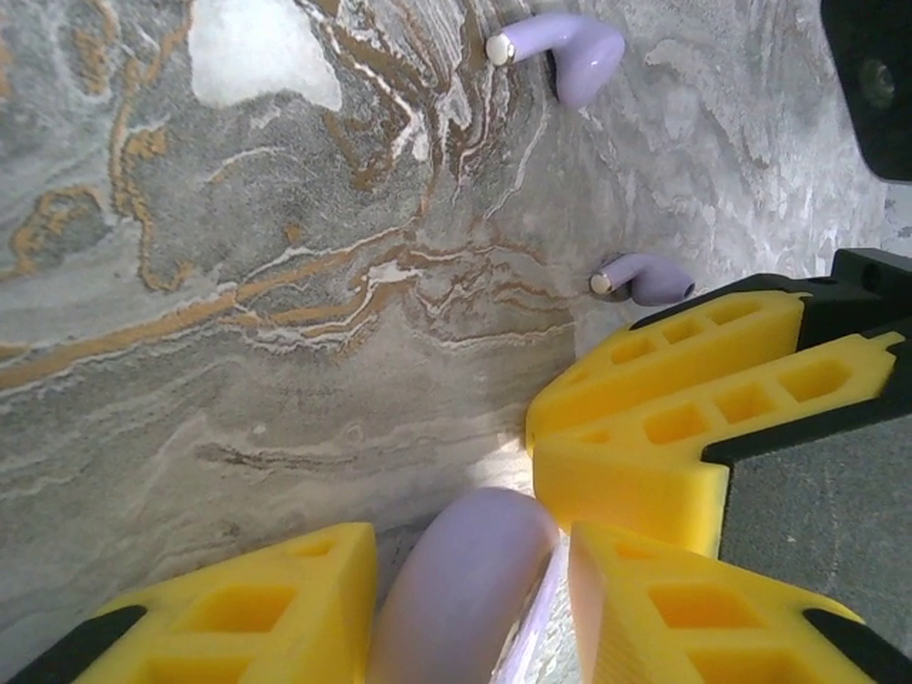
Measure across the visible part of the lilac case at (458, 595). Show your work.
Physical size ≈ 1.9 cm
Edges: (404, 565), (512, 625)
Size in the image = sqrt((512 - 404)^2 + (625 - 565)^2) = 124 px
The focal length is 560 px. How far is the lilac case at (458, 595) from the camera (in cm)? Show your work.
Depth = focal length * physical size / size in the image = 560 * 1.9 / 124 = 8.6 cm
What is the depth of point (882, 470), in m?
0.079
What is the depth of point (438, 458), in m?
0.110
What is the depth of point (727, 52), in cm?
18.3
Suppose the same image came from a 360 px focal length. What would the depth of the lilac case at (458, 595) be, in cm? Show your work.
Depth = focal length * physical size / size in the image = 360 * 1.9 / 124 = 5.5 cm
